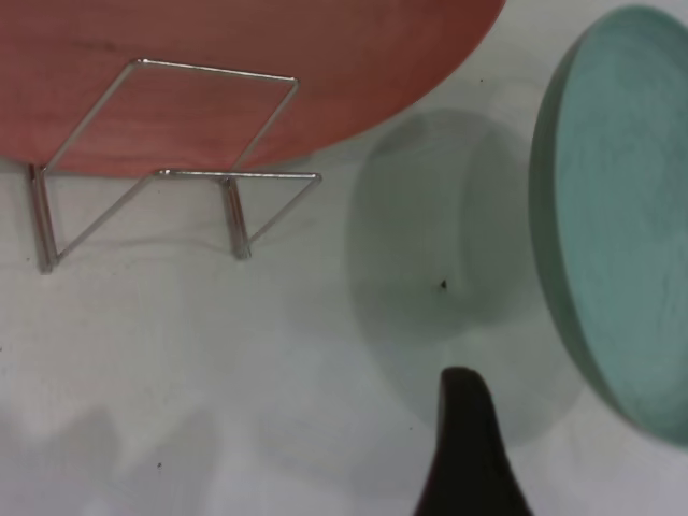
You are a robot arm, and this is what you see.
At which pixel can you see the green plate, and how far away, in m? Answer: (624, 215), 0.344 m
